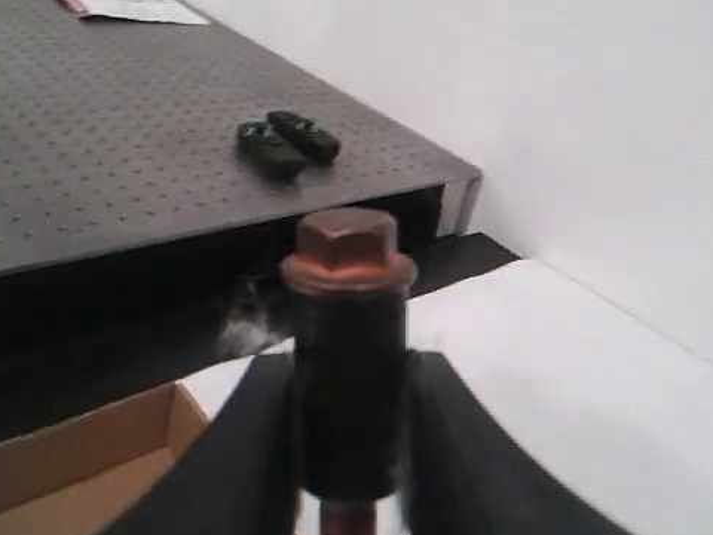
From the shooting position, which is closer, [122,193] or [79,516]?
[79,516]

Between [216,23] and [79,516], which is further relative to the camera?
[216,23]

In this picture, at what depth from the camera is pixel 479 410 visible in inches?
3.85

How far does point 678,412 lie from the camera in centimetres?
57.1

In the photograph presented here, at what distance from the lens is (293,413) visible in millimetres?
108

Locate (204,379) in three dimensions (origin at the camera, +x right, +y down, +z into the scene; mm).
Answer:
(-107, 78, 524)

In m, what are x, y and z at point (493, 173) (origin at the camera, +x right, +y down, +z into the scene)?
(0.142, -0.098, 0.754)

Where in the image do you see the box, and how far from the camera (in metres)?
(46, 476), 0.427 metres

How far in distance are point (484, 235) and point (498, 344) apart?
0.182 m

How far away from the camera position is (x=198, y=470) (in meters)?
0.084

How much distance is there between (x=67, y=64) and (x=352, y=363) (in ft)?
2.713

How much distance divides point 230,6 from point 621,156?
2.049 feet

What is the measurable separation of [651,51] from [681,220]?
0.146 m

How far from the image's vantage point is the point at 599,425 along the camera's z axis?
54.7cm

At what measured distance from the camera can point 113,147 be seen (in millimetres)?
666

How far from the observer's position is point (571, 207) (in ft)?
2.313

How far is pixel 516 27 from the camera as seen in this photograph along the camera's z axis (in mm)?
683

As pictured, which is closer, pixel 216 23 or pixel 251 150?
pixel 251 150
